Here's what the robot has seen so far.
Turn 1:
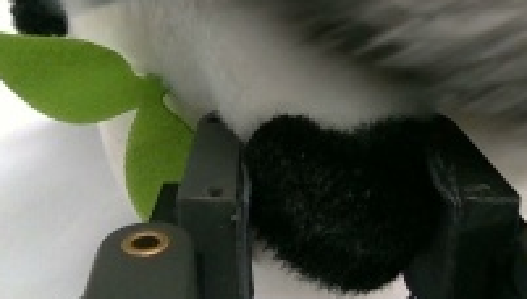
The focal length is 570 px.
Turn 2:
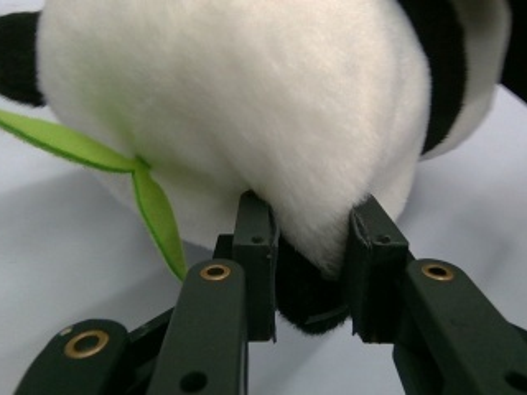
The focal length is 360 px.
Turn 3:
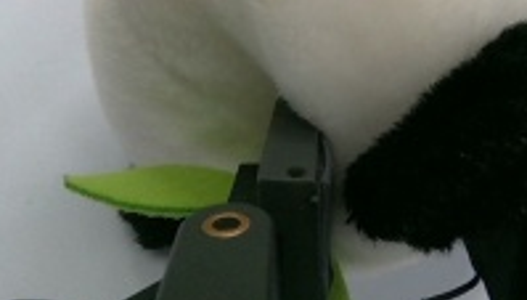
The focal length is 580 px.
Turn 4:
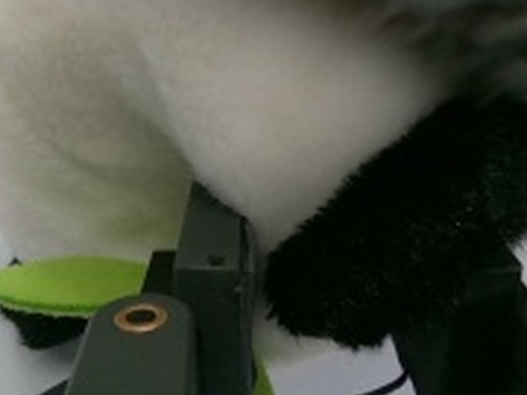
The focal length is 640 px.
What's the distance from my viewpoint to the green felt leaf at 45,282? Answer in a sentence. The distance from the camera to the green felt leaf at 45,282 is 10.9 cm.
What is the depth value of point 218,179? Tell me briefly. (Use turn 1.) The camera sees point 218,179 at a depth of 8.0 cm.
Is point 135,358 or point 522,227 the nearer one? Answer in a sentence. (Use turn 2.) Checking point 135,358 against point 522,227, the one with less depth is point 135,358.
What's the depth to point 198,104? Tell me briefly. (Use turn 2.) The range from the camera to point 198,104 is 8.8 cm.
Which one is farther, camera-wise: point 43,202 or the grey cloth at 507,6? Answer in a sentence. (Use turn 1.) Of point 43,202 and the grey cloth at 507,6, the more distant from the viewpoint is point 43,202.
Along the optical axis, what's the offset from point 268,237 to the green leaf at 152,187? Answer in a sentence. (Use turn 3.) Taking point 268,237 as the reference, the green leaf at 152,187 is farther away by 4.8 cm.
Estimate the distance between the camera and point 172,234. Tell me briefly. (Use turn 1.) In camera coordinates, point 172,234 has a depth of 7.3 cm.
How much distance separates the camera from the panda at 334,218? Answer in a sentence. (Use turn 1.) In camera coordinates, the panda at 334,218 has a depth of 8.6 cm.
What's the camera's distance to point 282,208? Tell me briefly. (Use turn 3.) The distance from the camera to point 282,208 is 7.9 cm.
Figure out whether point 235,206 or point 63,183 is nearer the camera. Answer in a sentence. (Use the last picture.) The nearer to the camera, of point 63,183 and point 235,206, is point 235,206.
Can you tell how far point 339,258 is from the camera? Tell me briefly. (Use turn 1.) The range from the camera to point 339,258 is 8.6 cm.
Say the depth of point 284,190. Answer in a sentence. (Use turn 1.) Seen from the camera, point 284,190 lies at a depth of 8.7 cm.
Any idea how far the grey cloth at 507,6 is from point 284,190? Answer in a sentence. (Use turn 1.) The 3D distance between the grey cloth at 507,6 and point 284,190 comes to 4.5 cm.
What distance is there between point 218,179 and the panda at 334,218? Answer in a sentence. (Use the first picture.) The segment joining point 218,179 and the panda at 334,218 has a length of 1.9 cm.
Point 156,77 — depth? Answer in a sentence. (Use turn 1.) Relative to the camera, point 156,77 sits at a depth of 11.7 cm.
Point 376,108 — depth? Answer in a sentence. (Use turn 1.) By my estimate, point 376,108 is 9.0 cm from the camera.
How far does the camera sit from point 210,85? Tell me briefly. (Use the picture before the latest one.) Measured from the camera, point 210,85 is 10.6 cm away.
